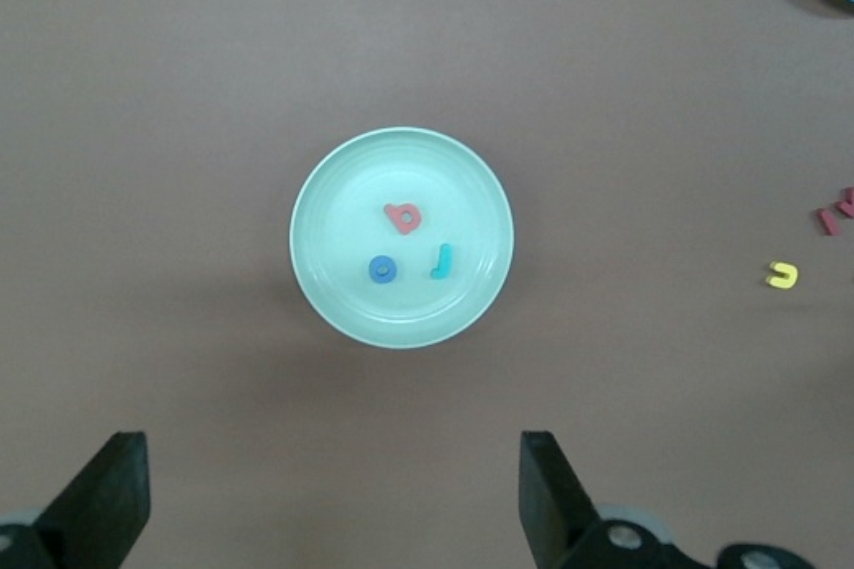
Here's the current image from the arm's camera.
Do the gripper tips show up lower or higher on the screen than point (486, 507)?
Higher.

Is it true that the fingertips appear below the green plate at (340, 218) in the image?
Yes.

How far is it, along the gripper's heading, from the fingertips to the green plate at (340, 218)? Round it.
41 centimeters forward.

